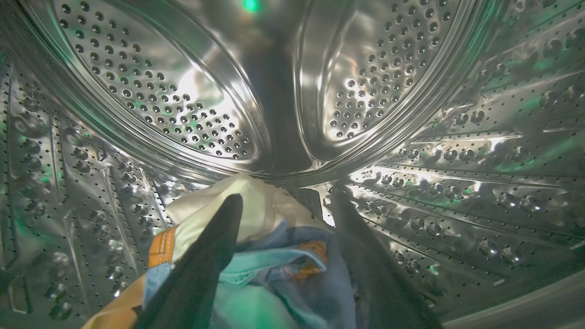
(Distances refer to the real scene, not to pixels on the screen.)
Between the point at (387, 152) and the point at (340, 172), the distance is 2.6 inches.
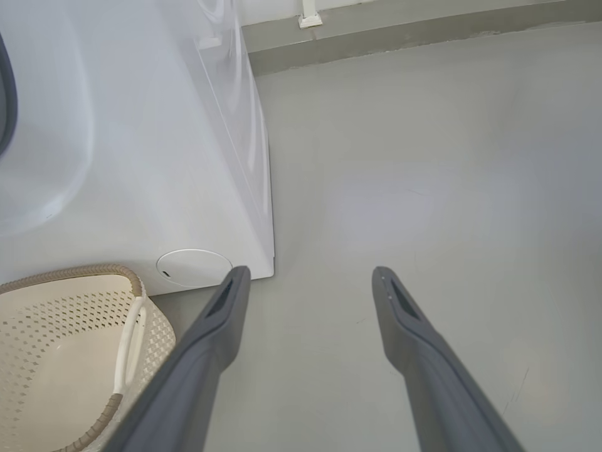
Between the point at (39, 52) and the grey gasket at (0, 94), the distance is 2.4 inches.
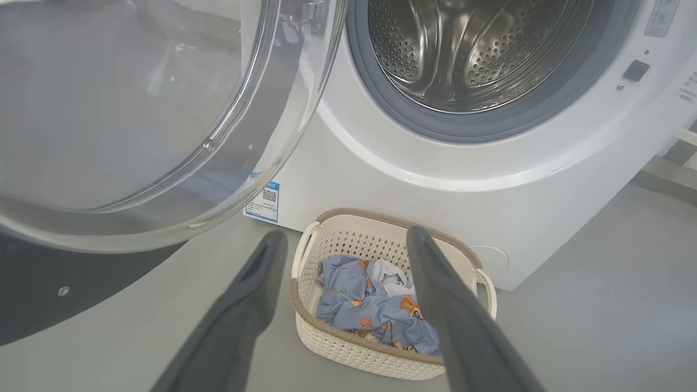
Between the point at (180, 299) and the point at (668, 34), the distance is 30.7 inches.
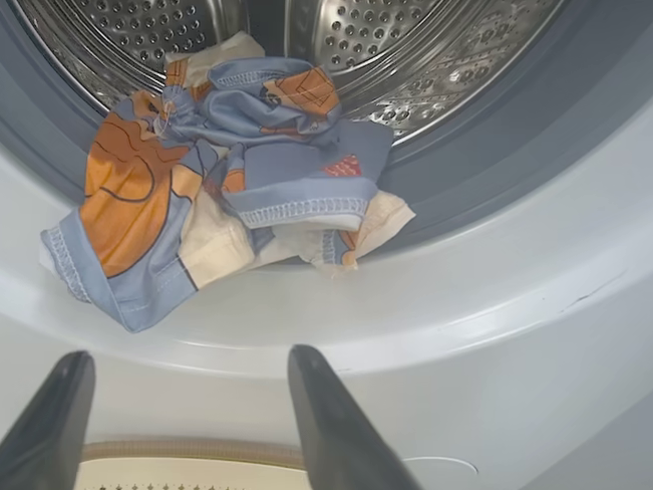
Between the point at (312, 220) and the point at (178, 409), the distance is 7.8 inches.
